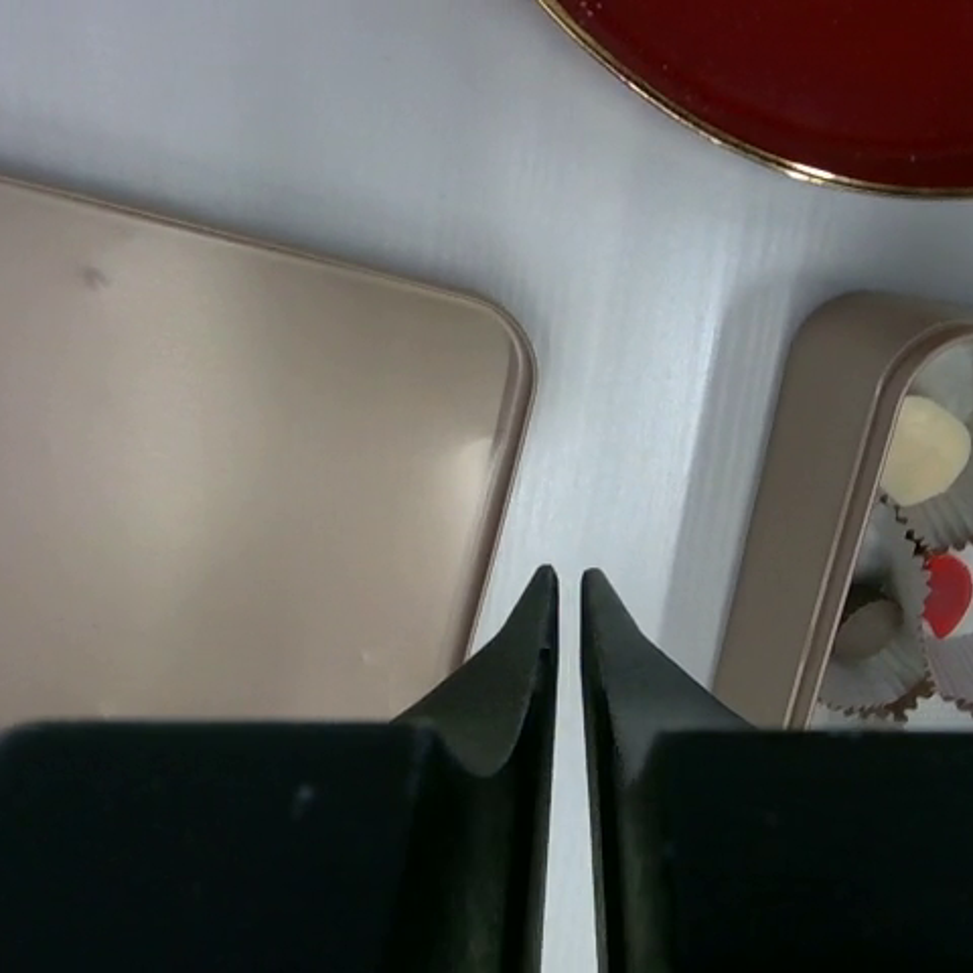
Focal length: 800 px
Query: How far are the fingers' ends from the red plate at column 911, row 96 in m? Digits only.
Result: 0.171
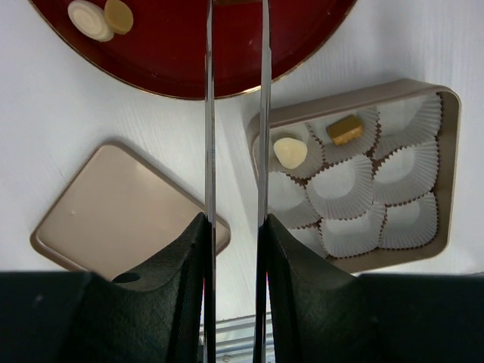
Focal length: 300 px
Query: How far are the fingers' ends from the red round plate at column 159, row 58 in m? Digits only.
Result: 0.200
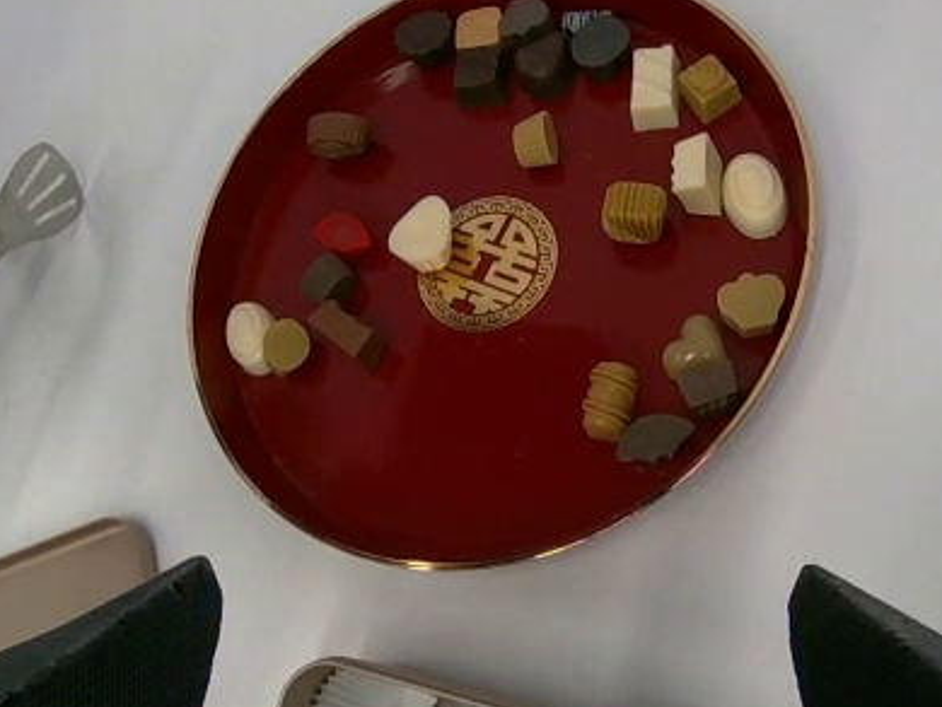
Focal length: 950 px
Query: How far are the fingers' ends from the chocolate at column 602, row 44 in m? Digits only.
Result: 0.376
